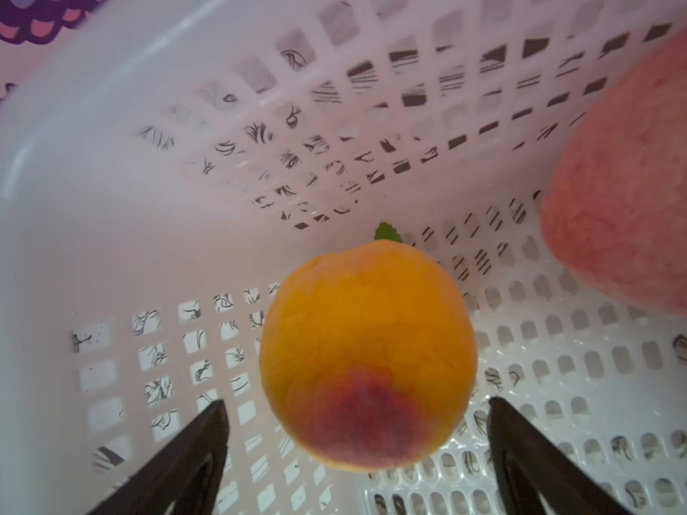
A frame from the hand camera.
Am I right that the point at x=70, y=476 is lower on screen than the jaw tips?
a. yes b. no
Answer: a
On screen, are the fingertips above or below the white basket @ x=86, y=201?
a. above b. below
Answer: b
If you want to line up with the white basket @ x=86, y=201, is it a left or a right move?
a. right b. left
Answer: b
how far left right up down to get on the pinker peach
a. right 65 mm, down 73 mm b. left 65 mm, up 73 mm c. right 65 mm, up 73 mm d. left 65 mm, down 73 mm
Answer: c
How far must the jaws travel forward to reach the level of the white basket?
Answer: 12 mm.
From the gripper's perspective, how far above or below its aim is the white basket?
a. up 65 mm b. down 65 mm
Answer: a
